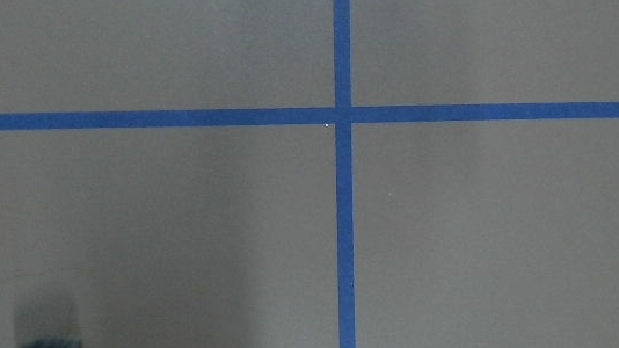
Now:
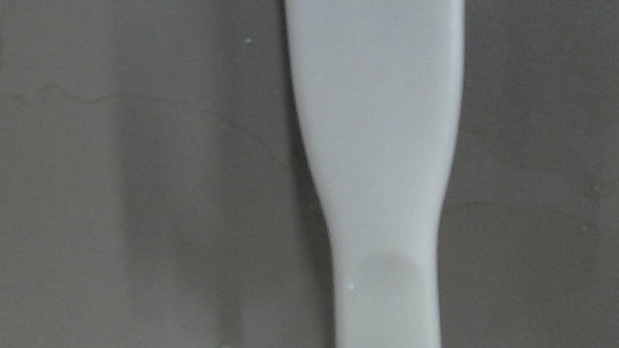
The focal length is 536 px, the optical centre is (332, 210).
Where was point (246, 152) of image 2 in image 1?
out of view
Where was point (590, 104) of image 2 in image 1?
out of view
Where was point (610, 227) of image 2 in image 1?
out of view
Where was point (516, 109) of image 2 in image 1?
out of view
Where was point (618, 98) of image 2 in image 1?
out of view
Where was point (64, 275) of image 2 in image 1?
out of view
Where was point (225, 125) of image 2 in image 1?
out of view
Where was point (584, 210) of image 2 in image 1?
out of view
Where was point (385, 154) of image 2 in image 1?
out of view
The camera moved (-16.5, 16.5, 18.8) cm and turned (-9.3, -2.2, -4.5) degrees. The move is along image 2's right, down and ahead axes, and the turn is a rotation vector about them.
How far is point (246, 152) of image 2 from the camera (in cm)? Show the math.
Same point in image 1: out of view, so can't triangulate
Depth by eye ≈ 17.4 cm
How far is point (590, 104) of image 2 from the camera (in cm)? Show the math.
Same point in image 1: out of view, so can't triangulate
Depth by eye ≈ 16.9 cm
